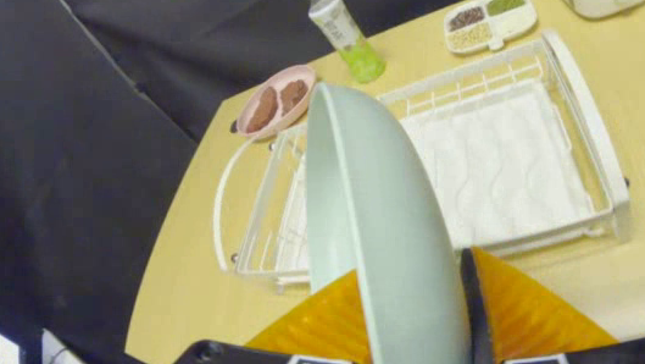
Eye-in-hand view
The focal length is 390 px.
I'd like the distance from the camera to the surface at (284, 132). 58.7 centimetres
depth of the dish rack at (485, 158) 40.7 centimetres
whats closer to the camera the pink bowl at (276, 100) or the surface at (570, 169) The surface at (570, 169)
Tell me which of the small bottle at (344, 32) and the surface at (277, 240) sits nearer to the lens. The surface at (277, 240)
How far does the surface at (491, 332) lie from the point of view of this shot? 9.2 centimetres
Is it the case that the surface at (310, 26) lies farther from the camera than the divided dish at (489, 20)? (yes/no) Yes
